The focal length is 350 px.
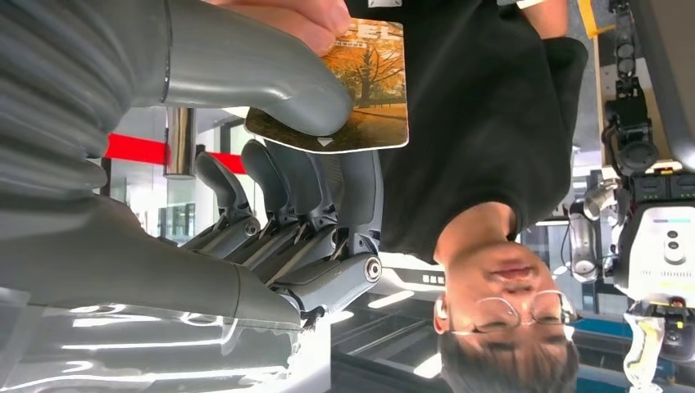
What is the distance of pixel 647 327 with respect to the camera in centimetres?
120.6

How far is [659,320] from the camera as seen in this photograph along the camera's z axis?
1.201 metres

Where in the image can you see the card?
[369, 90]

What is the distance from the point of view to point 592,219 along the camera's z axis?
4.401 ft
